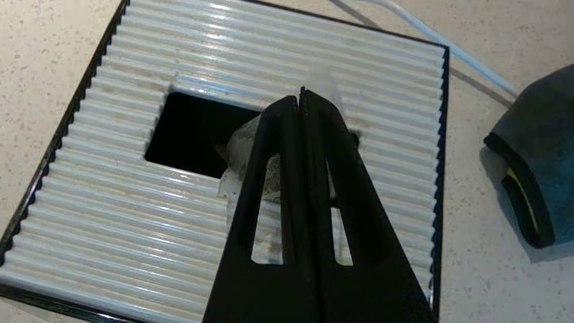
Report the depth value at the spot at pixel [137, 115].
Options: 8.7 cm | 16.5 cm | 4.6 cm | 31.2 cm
16.5 cm
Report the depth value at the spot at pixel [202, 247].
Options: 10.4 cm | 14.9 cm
14.9 cm
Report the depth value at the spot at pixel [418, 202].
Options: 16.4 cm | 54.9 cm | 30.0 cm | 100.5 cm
16.4 cm
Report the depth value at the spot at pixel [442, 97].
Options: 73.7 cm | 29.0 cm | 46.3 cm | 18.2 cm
18.2 cm
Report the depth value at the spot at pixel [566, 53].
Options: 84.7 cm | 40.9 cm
40.9 cm
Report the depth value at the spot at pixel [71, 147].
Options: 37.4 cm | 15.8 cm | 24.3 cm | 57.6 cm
15.8 cm
